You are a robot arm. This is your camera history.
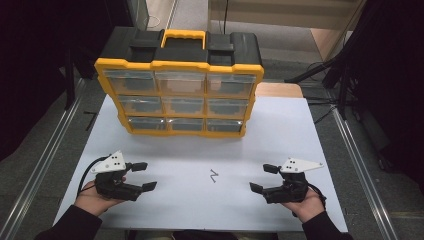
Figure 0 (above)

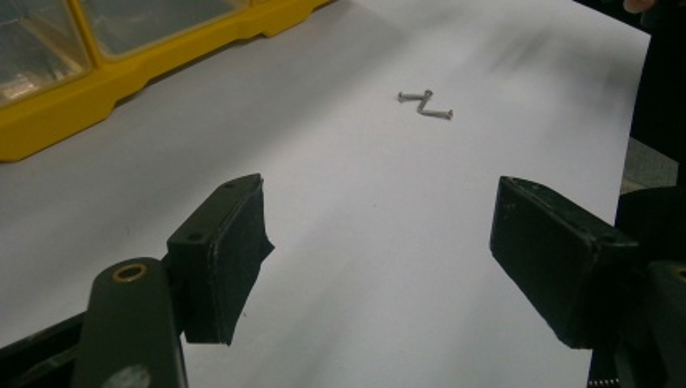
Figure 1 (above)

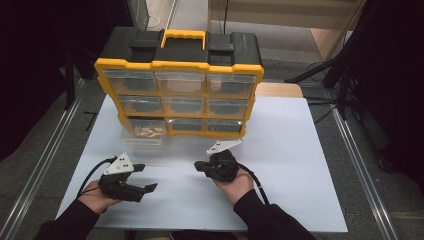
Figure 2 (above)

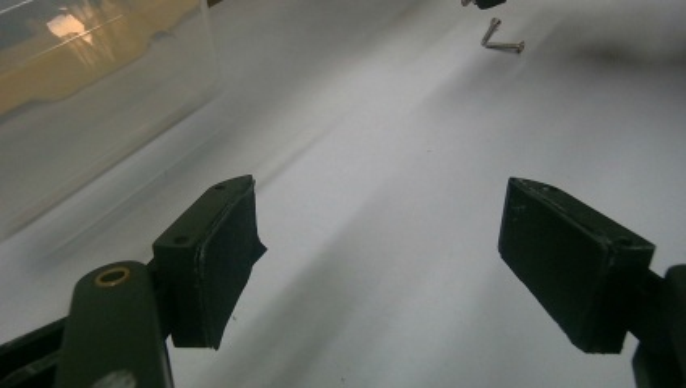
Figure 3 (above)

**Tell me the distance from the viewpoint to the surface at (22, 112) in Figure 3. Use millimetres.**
It's about 167 mm away.

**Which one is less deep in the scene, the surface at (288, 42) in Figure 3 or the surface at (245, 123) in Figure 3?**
The surface at (245, 123) in Figure 3 is closest.

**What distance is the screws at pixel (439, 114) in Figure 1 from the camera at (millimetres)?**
Looks like 269 mm.

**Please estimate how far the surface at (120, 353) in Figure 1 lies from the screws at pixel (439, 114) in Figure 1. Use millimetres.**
It comes to 258 mm.

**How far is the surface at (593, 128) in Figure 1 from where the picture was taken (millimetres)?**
Roughly 305 mm.

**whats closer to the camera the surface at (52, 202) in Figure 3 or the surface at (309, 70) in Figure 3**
The surface at (52, 202) in Figure 3 is nearer.

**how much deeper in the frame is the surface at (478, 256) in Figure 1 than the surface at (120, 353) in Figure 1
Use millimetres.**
Depth difference is 150 mm.

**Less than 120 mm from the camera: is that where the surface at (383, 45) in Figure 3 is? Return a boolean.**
False

